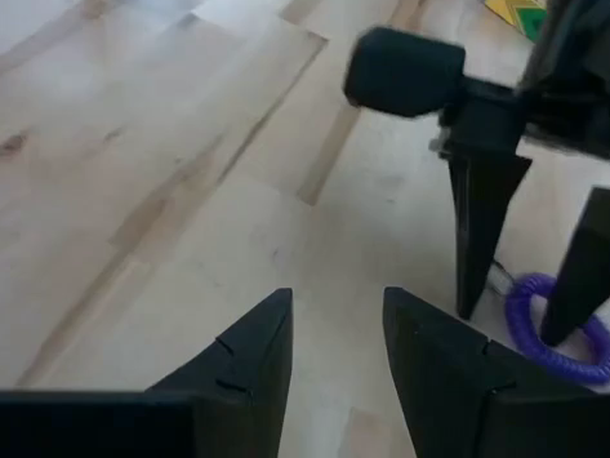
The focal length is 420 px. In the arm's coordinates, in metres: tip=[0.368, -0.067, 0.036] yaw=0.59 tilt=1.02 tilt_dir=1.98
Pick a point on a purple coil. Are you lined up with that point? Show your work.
Purple coil: at (535, 284)
Where the gripper would land if lowered straight down: (290, 370)
Gap right in the picture: about 0.117 m
Gap up in the picture: about 0.048 m
Picture right, in the arm's axes = (cos(yaw), sin(yaw)) = (cos(0.59), sin(0.59)) = (0.831, 0.556)
Picture up, in the arm's axes = (-sin(yaw), cos(yaw)) = (-0.556, 0.831)
Move = gap right * picture right + gap up * picture up = 0.117 * (0.831, 0.556) + 0.048 * (-0.556, 0.831) = (0.071, 0.105) m
Target = tip + move = (0.368, -0.067) + (0.071, 0.105) = (0.439, 0.038) m
Distance to move = sqrt(0.071^2 + 0.105^2) = 0.127 m
Lined up (within 0.02 m)? 0.127 >= 0.02, so no
